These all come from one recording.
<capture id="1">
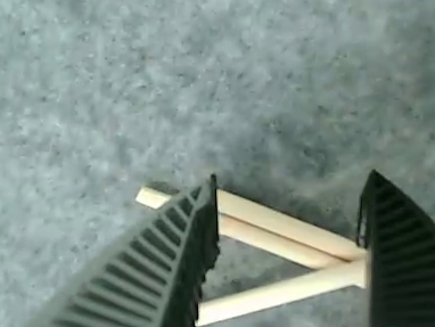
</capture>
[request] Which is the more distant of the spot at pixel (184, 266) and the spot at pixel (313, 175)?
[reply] the spot at pixel (313, 175)
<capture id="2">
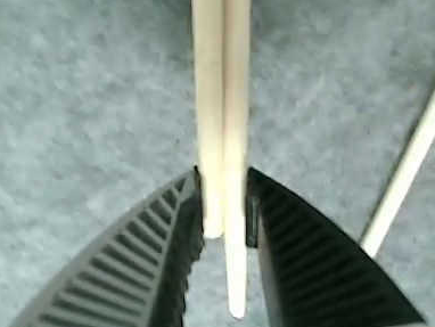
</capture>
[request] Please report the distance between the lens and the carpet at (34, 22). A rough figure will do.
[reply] 14 centimetres
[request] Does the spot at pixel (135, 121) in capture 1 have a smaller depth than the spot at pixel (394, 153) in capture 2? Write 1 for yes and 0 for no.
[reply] 1
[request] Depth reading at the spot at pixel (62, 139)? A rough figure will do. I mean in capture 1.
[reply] 14 centimetres
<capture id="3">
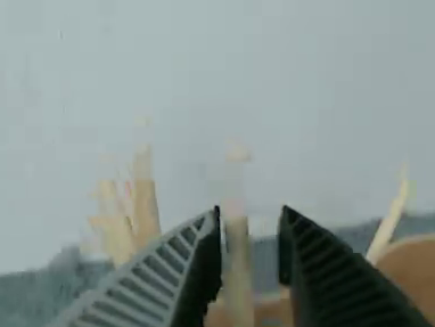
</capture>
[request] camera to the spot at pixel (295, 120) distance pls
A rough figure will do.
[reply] 42 centimetres
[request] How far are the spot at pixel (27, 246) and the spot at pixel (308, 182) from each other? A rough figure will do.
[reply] 24 centimetres
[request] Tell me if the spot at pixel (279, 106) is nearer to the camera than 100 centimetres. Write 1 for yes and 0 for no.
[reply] 1
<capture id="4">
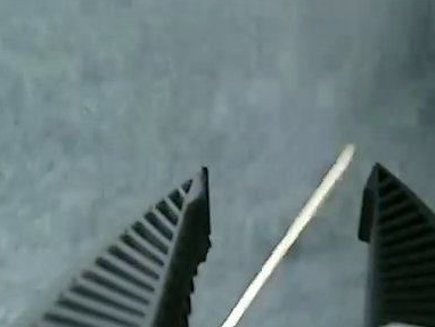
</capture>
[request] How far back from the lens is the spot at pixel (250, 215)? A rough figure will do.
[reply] 30 centimetres
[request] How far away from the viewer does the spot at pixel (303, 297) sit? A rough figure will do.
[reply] 29 centimetres
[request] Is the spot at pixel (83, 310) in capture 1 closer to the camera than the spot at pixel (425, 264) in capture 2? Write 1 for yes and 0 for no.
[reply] 1
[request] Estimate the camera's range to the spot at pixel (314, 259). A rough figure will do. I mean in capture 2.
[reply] 10 centimetres
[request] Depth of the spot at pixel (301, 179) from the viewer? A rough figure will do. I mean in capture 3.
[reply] 45 centimetres
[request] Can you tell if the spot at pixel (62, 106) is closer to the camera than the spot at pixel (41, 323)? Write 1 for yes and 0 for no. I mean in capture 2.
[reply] 0
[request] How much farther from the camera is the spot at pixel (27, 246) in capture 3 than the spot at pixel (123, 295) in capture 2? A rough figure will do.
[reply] 35 centimetres
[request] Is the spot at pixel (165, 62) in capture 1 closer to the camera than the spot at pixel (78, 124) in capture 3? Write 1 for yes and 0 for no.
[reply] 1
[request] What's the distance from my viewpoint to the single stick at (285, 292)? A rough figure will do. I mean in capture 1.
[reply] 15 centimetres
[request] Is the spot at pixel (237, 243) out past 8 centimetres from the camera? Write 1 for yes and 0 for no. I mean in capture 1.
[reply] 1
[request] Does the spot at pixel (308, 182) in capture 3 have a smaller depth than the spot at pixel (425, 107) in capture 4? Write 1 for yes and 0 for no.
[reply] 0
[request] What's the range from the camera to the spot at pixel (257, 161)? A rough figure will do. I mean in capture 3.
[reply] 43 centimetres
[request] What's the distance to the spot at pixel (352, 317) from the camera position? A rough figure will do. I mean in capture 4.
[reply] 28 centimetres
